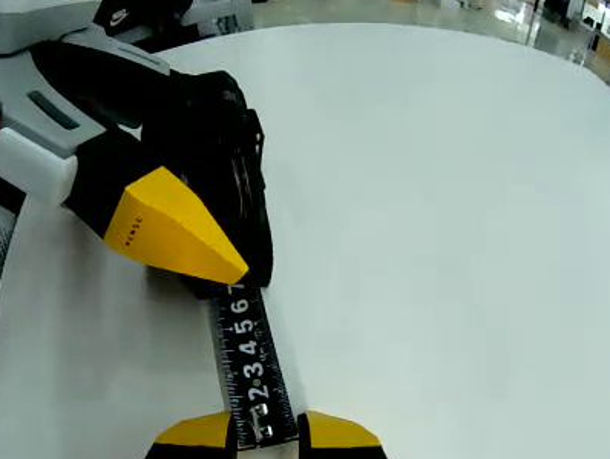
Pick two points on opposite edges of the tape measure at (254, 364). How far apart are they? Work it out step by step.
Actual size: about 2.2 cm
Edge pixels: (220, 372), (277, 359)
Size in the image = sqrt((277 - 220)^2 + (372 - 359)^2) = 58 px
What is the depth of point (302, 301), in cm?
15.3
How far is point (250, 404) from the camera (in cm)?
10.9
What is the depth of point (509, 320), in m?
0.134
